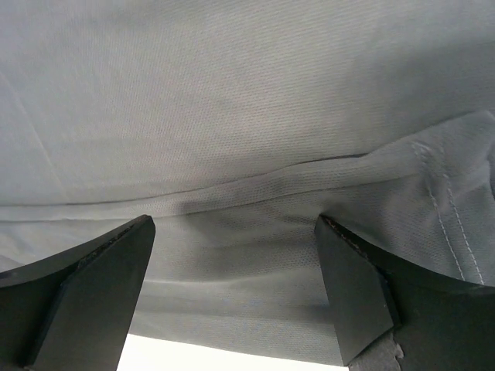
Quick sanity check: is the cloth at 248,186 closer than 3 centimetres to the end effector tips? Write 1 for yes and 0 for no.
1
